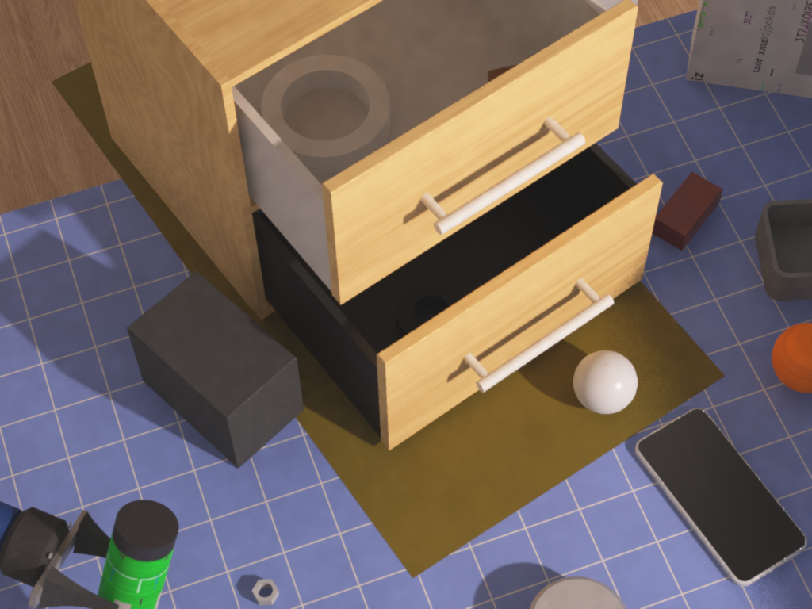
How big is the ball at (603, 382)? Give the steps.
Actual span ≈ 5.5 cm
Endpoints: (573, 382), (637, 382)
Span in pixels = 637 - 573 = 64 px
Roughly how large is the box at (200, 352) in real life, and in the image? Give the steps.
Actual span ≈ 15.9 cm
Endpoints: (151, 307), (283, 427)
Span in pixels = √((283 - 151)² + (427 - 307)²) = 178 px
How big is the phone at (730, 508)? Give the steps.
Actual span ≈ 15.7 cm
Endpoints: (666, 424), (775, 567)
Span in pixels = √((775 - 666)² + (567 - 424)²) = 180 px
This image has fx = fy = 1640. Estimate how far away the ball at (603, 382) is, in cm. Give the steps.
Distance from the camera = focal length × actual span / span in pixels = 1640 × 5.5 / 64 = 140.9 cm
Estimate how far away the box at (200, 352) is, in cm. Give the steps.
Distance from the camera = focal length × actual span / span in pixels = 1640 × 15.9 / 178 = 146.5 cm
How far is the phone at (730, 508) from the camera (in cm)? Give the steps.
Distance from the camera = focal length × actual span / span in pixels = 1640 × 15.7 / 180 = 143.0 cm
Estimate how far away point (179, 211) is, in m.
1.569
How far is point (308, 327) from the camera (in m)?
1.459
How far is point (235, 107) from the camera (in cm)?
128.6
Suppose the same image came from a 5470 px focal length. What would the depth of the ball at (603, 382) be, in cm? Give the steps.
Distance from the camera = focal length × actual span / span in pixels = 5470 × 5.5 / 64 = 470.1 cm
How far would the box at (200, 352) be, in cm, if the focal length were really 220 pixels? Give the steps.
Distance from the camera = focal length × actual span / span in pixels = 220 × 15.9 / 178 = 19.7 cm
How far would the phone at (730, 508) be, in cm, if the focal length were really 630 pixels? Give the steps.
Distance from the camera = focal length × actual span / span in pixels = 630 × 15.7 / 180 = 55.0 cm
